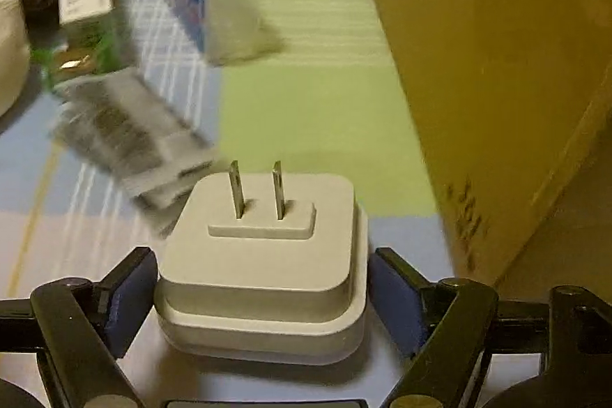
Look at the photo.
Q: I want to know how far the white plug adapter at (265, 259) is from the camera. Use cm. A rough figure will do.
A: 12 centimeters
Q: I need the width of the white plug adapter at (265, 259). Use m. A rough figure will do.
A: 0.05 meters
